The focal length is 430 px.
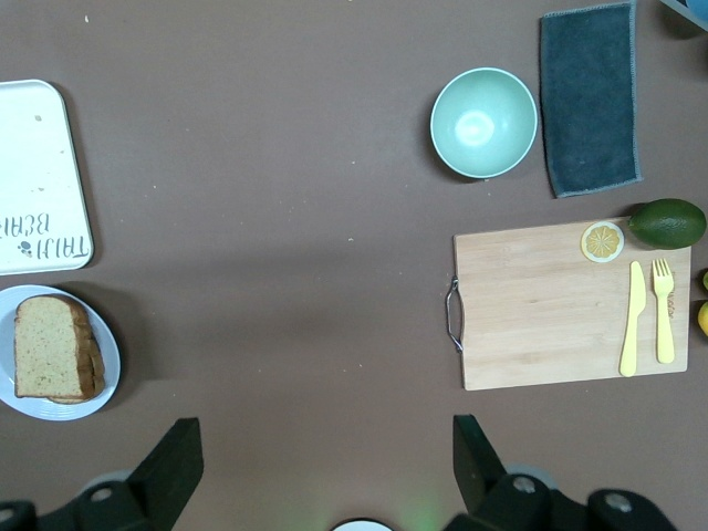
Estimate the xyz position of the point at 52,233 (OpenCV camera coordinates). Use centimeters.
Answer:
(-44.6, -4.9, 62.2)

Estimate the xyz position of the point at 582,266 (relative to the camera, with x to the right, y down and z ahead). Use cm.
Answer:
(32.3, -0.2, 60.8)

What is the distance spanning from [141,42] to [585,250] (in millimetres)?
676

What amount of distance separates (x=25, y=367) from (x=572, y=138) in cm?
81.8

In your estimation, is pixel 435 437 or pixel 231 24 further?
pixel 435 437

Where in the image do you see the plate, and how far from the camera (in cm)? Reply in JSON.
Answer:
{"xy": [62, 407], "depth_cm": 64.5}

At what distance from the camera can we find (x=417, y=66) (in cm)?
56.9

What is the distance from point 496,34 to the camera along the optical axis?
56.0 centimetres

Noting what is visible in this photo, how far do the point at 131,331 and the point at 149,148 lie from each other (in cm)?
27.6

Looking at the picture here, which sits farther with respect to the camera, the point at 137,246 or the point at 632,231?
the point at 137,246

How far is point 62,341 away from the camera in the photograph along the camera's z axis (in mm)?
577

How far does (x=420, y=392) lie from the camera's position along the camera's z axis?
0.657 m

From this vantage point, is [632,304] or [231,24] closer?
[231,24]

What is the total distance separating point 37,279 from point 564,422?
836 mm

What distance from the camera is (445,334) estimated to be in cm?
63.8

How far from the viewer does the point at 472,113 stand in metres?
0.571

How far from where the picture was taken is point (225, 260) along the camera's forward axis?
2.051 feet

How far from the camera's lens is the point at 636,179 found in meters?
0.592
